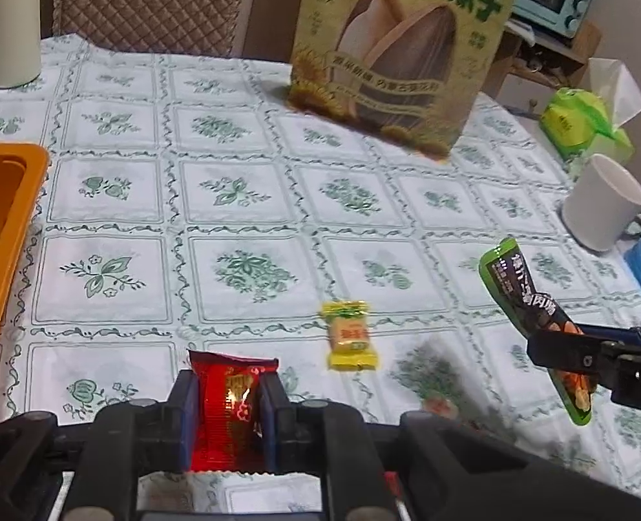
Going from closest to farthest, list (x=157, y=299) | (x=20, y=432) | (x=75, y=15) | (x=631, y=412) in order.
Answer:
1. (x=20, y=432)
2. (x=157, y=299)
3. (x=631, y=412)
4. (x=75, y=15)

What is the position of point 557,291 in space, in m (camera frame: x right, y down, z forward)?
(0.225, 0.028, 0.415)

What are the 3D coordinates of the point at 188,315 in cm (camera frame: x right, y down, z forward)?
(-7.9, 3.3, 27.9)

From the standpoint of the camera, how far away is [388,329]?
321mm

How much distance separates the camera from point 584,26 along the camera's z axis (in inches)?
45.62

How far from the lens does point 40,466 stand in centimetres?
7.2

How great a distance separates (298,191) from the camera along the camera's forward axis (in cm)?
39.1

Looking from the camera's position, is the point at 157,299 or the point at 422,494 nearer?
the point at 422,494

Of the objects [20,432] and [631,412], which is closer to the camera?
[20,432]

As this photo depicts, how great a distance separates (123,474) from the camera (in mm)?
68

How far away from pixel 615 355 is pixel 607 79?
60.0 cm

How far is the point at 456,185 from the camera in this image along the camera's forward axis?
0.48 metres

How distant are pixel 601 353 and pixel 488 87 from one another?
119.5cm

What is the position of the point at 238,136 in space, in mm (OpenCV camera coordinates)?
(-72, -112, 420)

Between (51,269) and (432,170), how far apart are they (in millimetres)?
372

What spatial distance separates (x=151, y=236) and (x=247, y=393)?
0.21 m

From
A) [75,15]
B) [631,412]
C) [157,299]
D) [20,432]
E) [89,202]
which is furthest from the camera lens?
[75,15]

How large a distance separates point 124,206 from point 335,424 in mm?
278

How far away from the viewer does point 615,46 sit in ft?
3.55

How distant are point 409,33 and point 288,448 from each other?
0.40m

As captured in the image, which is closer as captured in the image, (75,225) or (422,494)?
(422,494)

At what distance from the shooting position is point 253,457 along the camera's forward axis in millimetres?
126

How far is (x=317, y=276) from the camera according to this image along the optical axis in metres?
0.33
